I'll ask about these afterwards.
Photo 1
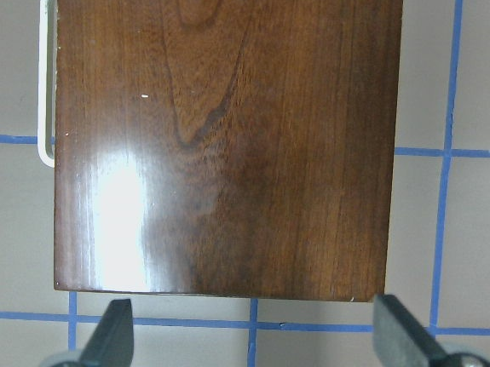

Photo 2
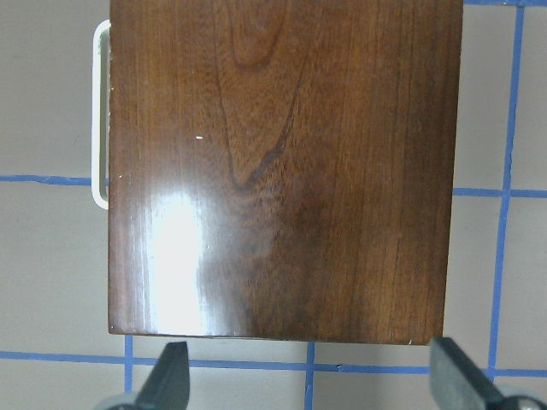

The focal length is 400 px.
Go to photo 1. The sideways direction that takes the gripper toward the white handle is left.
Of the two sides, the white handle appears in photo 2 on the left.
